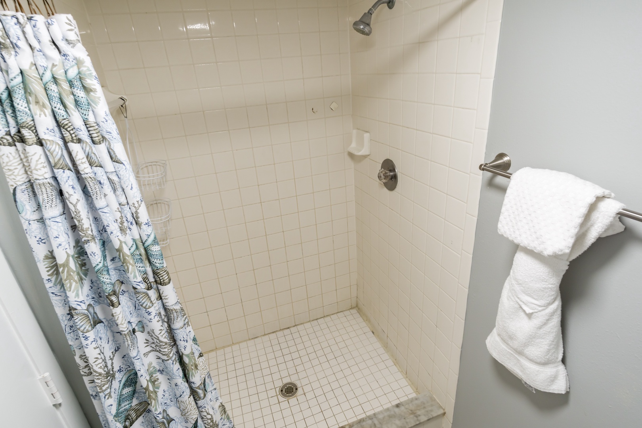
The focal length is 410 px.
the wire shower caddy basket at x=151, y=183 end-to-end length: 0.60 m
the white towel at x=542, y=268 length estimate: 0.47 m
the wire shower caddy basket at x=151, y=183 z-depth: 1.60 m
